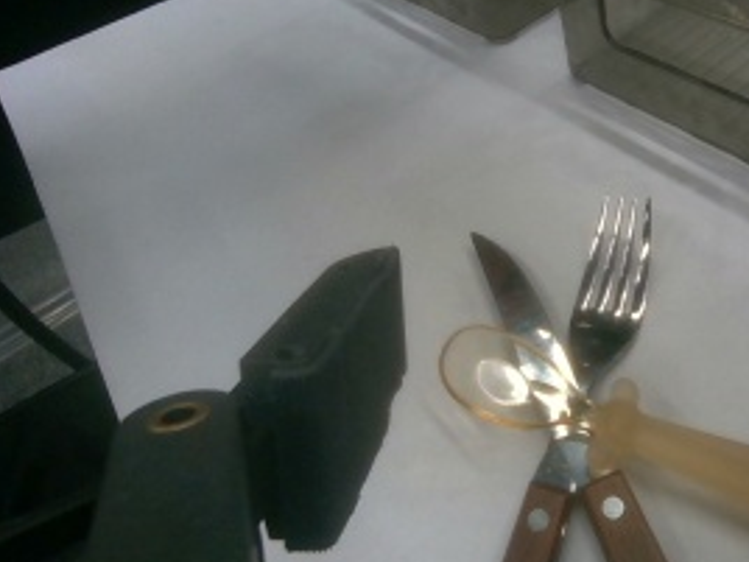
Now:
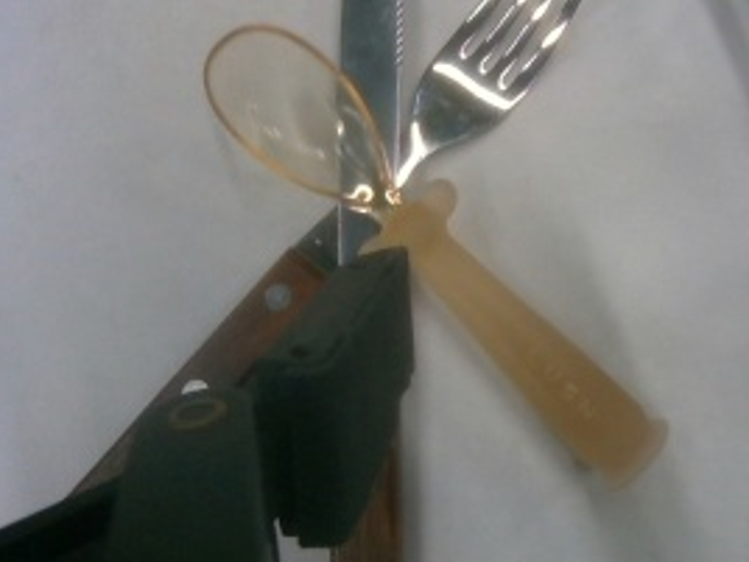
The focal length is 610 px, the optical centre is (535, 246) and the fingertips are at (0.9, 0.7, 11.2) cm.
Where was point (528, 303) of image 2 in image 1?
[730, 439]
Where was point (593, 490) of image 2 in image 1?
out of view
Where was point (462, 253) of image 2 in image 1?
[660, 422]
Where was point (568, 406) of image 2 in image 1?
out of view
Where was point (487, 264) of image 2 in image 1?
[683, 422]
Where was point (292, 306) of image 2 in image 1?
[551, 522]
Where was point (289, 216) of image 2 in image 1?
[520, 456]
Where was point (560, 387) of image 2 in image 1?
out of view
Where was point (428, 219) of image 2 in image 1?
[626, 407]
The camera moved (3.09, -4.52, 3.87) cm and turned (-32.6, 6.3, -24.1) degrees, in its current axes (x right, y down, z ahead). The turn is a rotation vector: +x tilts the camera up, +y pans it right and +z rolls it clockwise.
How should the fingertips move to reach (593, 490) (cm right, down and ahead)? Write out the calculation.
Same point in image 1: out of view, so can't triangulate
Depth by eye ~ 14.8 cm
Right of the camera = (x - centre x) * depth / focal length = (593 - 535) * 14.8 / 610 = 1.4 cm
Down from the camera = (y - centre y) * depth / focal length = (490 - 246) * 14.8 / 610 = 5.9 cm
Offset = (right, down, depth) - fingertips = (1.4, 5.9, 14.8) - (0.9, 0.7, 11.2) = (0.5, 5.2, 3.6) cm
Between the fingers? no
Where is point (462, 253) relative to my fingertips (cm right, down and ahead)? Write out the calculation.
Same point in image 1: (660, 422)
Lens distortion: small
Corrected for the turn = (660, 422) rotated by (32.6, -6.3, 24.1) degrees = (583, 97)
Parallax in y = 97 - 253 = -156 px
Pixels from centre = 97 - 246 = -149 px
Depth = (focal length * move down - pixels from centre * move ahead) / parallax = (610 * (-4.52) - (-149) * 3.87) / (-156) = (-2757.2 - (-576.63)) / (-156) = -2180.57 / (-156) = 14.0 cm
Right of the camera = (x - centre x) * depth / focal length = (462 - 535) * 14.0 / 610 = -1.7 cm
Down from the camera = (y - centre y) * depth / focal length = (253 - 246) * 14.0 / 610 = 0.2 cm
Offset = (right, down, depth) - fingertips = (-1.7, 0.2, 14.0) - (0.9, 0.7, 11.2) = (-2.6, -0.5, 2.8) cm
Between the fingers? no
